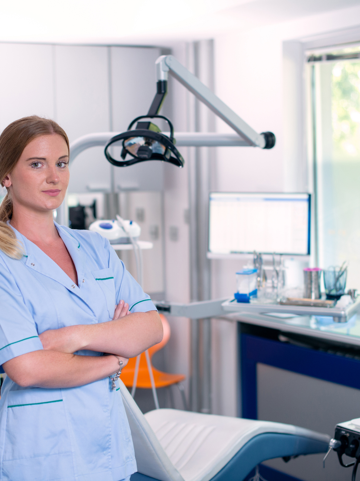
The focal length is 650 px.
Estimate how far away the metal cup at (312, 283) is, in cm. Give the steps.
Edges: (312, 267), (312, 298)
Real size ≈ 13.2 cm
Apparent size = 298 − 267 = 31 px
Distance = focal length × real size ÷ apparent size = 650 × 13.2 ÷ 31 = 276.8 cm
